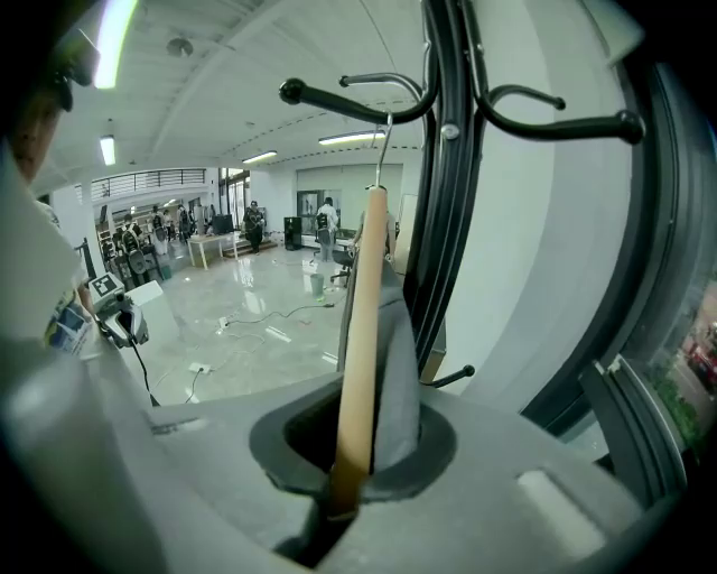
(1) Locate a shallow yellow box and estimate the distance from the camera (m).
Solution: There isn't a shallow yellow box in this view.
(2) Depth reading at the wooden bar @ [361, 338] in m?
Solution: 0.08 metres.
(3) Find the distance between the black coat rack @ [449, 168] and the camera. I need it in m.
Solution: 0.10 metres.
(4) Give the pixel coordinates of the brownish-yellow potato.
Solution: No brownish-yellow potato in view, so I can't say.
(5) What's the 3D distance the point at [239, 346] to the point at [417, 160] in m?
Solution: 4.76 metres.
